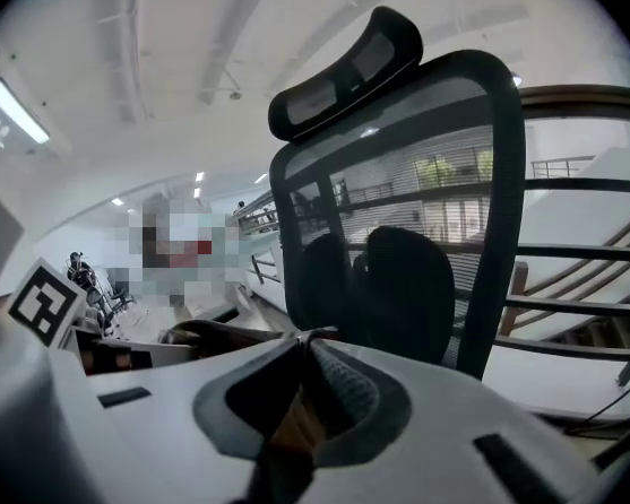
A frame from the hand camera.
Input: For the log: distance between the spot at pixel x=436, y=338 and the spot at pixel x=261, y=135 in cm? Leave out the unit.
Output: 440.7
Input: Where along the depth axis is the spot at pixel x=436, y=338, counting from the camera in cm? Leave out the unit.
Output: 19.7
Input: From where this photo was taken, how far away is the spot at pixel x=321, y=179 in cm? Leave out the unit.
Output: 32.9
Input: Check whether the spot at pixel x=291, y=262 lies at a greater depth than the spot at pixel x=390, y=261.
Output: Yep.
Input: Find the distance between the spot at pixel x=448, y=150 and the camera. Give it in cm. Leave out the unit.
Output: 17.1
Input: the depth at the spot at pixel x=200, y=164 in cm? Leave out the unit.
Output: 273.6
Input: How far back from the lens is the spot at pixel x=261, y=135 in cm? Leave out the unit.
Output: 333.3
